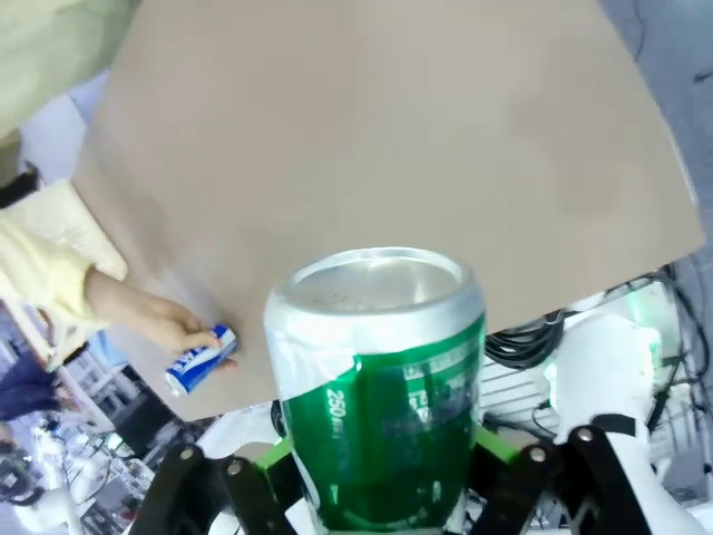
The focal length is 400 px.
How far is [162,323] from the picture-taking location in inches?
21.53

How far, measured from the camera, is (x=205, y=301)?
650 mm

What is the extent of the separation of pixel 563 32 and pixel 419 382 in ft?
1.057

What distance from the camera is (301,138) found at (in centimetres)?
41.4

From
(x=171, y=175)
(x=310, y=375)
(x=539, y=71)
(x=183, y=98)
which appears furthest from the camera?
(x=171, y=175)

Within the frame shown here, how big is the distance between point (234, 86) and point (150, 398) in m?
3.181

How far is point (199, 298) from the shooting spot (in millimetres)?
653

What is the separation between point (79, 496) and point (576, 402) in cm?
311.2

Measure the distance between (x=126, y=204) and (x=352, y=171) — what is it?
1.462ft

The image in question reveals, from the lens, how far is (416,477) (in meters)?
0.090

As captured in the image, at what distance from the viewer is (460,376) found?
0.287 ft

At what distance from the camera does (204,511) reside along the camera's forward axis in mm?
95

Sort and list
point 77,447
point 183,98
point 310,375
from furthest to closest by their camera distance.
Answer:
point 77,447
point 183,98
point 310,375

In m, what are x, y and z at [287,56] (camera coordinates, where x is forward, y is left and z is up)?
(0.369, 0.071, 0.229)

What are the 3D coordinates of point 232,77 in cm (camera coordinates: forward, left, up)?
(40.7, 14.2, 22.9)

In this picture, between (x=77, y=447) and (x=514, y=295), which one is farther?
(x=77, y=447)

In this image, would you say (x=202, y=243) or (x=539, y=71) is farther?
(x=202, y=243)

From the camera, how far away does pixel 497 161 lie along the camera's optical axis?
341 mm

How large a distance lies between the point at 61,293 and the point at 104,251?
7.40 inches

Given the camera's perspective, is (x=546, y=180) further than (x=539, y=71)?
Yes

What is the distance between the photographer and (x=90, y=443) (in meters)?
2.333

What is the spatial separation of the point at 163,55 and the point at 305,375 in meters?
0.518

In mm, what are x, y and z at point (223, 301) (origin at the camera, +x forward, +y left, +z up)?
(627, 215, -38)
